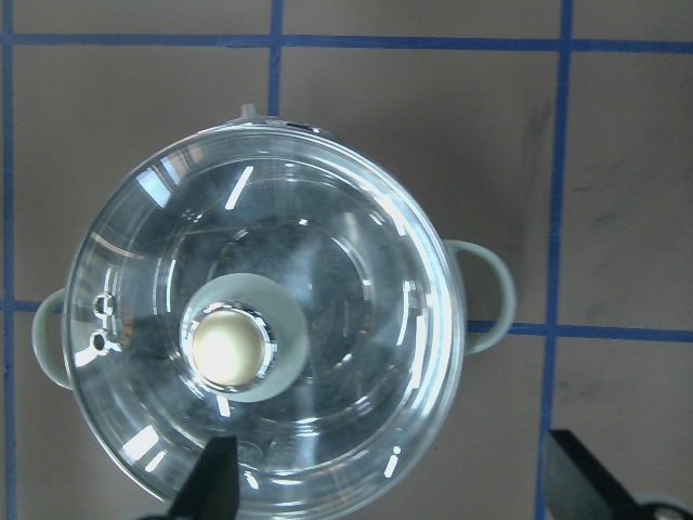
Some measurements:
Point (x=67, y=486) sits 18.3 in from the camera.
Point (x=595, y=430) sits 16.8 in from the camera.
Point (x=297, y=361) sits 10.6 in from the camera.
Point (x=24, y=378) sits 18.2 in from the camera.
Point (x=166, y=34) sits 17.2 in from the camera.
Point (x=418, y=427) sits 12.2 in from the camera.
